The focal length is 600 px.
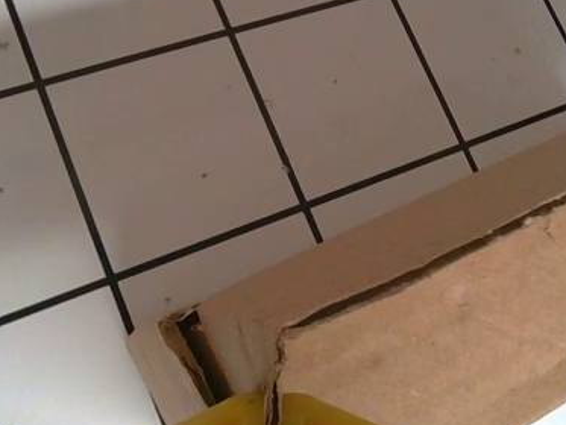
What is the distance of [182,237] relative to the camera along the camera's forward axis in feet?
0.924

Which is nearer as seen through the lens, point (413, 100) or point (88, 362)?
point (88, 362)

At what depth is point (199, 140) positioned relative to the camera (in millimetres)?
295

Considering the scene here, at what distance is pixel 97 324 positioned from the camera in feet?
0.864

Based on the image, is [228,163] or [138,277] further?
[228,163]

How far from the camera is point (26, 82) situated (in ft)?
0.916

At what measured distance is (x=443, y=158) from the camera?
0.327 meters

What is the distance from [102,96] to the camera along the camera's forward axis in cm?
28.7

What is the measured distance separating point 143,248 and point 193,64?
97mm

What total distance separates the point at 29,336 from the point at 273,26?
0.196 meters

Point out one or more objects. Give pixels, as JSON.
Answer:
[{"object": "paper box", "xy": [507, 310]}]

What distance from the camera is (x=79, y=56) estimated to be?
0.289 meters

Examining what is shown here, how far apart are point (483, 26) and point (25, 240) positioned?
278 millimetres

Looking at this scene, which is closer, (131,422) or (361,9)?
(131,422)

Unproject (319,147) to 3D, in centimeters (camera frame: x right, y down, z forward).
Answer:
(1.9, -3.3, 31.0)

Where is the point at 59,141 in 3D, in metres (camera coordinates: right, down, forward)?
(-0.105, -0.033, 0.277)

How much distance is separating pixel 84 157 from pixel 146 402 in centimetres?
11.6

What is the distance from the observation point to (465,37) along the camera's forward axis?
13.78 inches
